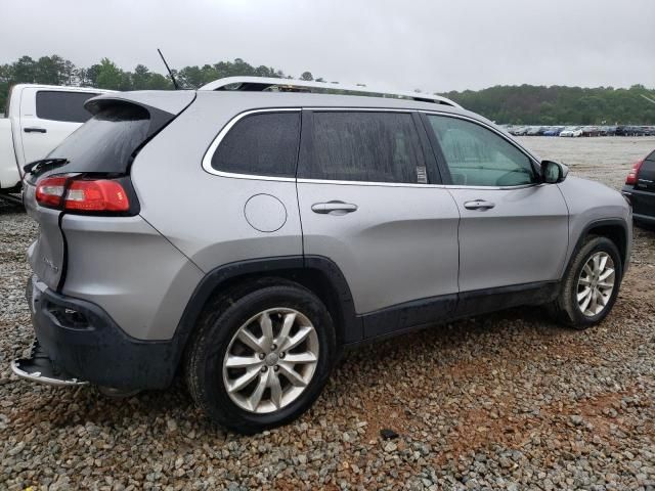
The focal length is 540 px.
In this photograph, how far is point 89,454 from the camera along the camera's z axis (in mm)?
2523

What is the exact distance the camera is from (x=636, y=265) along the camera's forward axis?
20.3ft

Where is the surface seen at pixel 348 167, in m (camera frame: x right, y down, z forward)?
(0.11, -0.42, 2.88)

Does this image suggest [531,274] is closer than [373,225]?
No

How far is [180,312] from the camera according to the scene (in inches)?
93.3

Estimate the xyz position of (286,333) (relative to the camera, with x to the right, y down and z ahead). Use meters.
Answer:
(-0.20, 0.43, 2.62)

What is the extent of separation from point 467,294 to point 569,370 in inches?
34.0

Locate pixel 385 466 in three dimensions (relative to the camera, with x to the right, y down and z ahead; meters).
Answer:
(0.27, 1.02, 2.49)

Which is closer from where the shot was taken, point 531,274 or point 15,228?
point 531,274

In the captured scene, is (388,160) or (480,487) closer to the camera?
(480,487)

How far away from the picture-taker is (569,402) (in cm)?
307

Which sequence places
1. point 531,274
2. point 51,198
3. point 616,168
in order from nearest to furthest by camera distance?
point 51,198 → point 531,274 → point 616,168

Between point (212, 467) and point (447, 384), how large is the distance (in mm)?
1496

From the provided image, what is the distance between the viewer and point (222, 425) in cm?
258

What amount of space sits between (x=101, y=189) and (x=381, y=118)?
5.26 ft

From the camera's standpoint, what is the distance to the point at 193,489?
2332mm

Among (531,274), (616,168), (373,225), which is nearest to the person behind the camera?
(373,225)

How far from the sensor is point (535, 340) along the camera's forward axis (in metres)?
3.93

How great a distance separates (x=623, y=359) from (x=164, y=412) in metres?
2.97

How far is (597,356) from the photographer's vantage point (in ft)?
12.1

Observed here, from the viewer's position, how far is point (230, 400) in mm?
2541

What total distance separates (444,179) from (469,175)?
0.27 meters

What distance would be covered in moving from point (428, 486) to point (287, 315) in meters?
0.99
